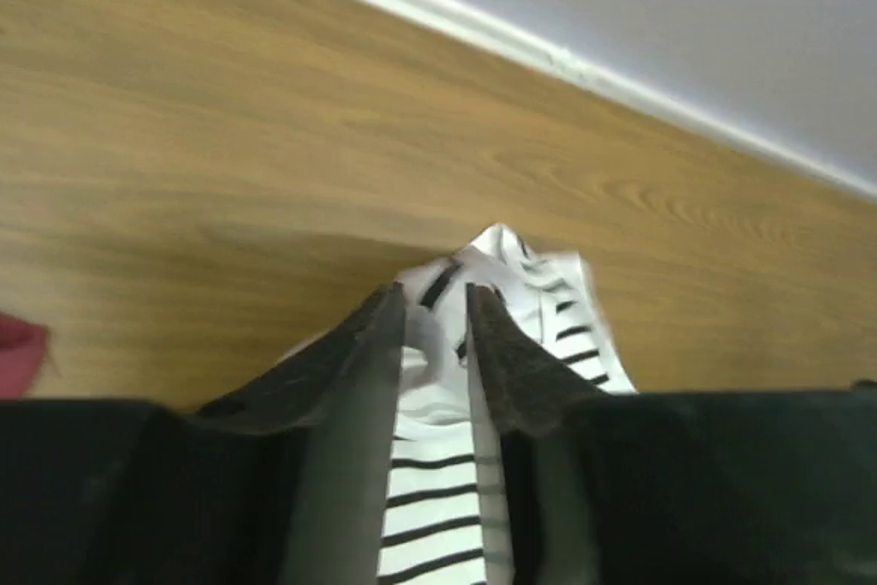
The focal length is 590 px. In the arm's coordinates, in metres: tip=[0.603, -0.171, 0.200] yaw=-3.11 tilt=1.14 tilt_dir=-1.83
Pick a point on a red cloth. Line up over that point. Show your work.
Red cloth: pixel (8, 347)
Where the gripper would land: (266, 314)
Gap right in the picture ≈ -0.102 m
Gap up in the picture ≈ -0.015 m
Picture right, in the arm's axes = (cos(yaw), sin(yaw)) = (cos(-3.11), sin(-3.11)) = (-1.000, -0.032)
Picture up, in the arm's axes = (-sin(yaw), cos(yaw)) = (0.032, -1.000)
Move = gap right * picture right + gap up * picture up = -0.102 * (-1.000, -0.032) + (-0.015) * (0.032, -1.000) = (0.102, 0.018) m
New position = tip + move = (0.603, -0.171) + (0.102, 0.018) = (0.705, -0.153) m
Distance to move = sqrt(0.102^2 + 0.018^2) = 0.104 m
Lined up to begin with (within 0.02 m)? 0.104 >= 0.02, so no
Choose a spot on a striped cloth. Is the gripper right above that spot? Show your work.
Striped cloth: pixel (430, 531)
Where the gripper would land: (266, 314)
Gap right in the picture ≈ 0.086 m
Gap up in the picture ≈ -0.113 m
Picture right, in the arm's axes = (cos(yaw), sin(yaw)) = (cos(-3.11), sin(-3.11)) = (-1.000, -0.032)
Picture up, in the arm's axes = (-sin(yaw), cos(yaw)) = (0.032, -1.000)
Move = gap right * picture right + gap up * picture up = 0.086 * (-1.000, -0.032) + (-0.113) * (0.032, -1.000) = (-0.090, 0.110) m
New position = tip + move = (0.603, -0.171) + (-0.090, 0.110) = (0.513, -0.061) m
Distance to move = sqrt((-0.090)^2 + 0.110^2) = 0.142 m
Lined up (within 0.02 m)? 0.142 >= 0.02, so no
